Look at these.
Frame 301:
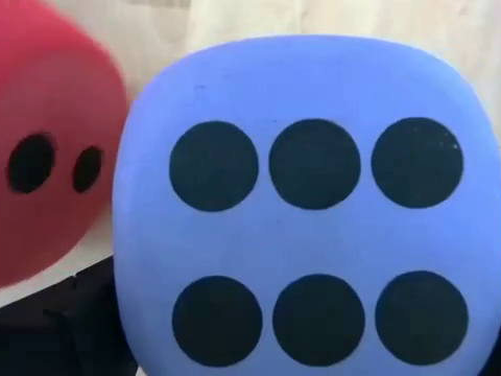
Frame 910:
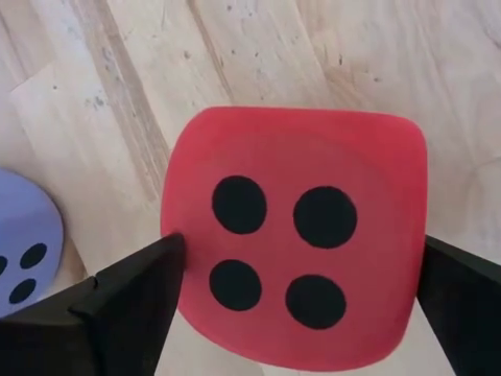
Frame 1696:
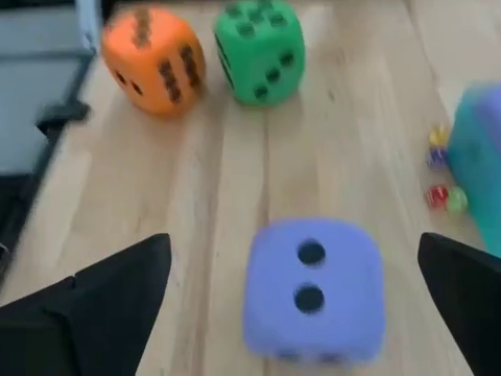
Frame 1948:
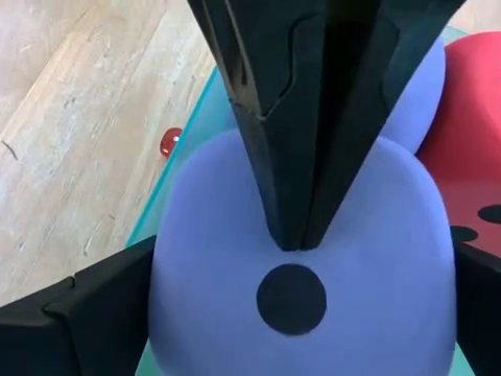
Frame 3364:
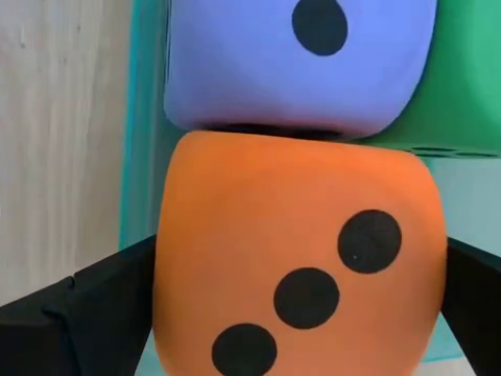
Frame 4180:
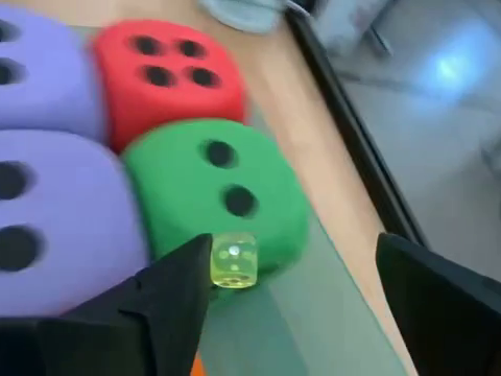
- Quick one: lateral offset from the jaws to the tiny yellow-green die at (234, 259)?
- 1.9 cm to the left or so.
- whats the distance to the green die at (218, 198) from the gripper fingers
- Around 4.7 cm, I'd say.
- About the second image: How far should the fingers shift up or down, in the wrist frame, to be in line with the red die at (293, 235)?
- You need 1.2 cm up.
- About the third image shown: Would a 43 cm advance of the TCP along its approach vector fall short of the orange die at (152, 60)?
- no
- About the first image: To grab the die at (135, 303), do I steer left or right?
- Left.
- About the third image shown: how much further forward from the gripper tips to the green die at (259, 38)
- 24.5 cm or so.
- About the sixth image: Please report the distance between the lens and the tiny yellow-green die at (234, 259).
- It's roughly 10.4 cm from the lens.
